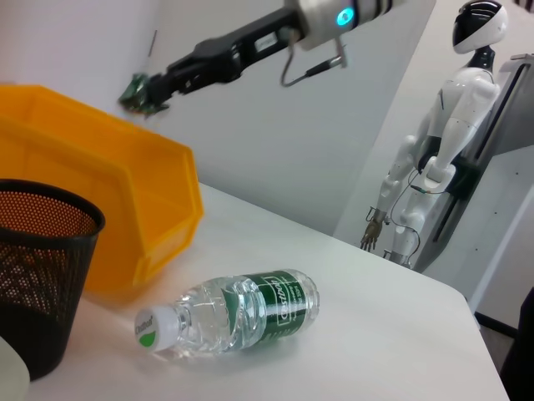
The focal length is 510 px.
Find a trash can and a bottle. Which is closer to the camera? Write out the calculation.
Trash can: pixel (51, 227), depth ≈ 35.4 cm
Bottle: pixel (227, 313), depth ≈ 39.0 cm
Comparison: 35.4 < 39.0
Answer: trash can
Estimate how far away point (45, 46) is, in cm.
55.9
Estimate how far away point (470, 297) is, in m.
2.089
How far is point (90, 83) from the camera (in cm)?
68.7
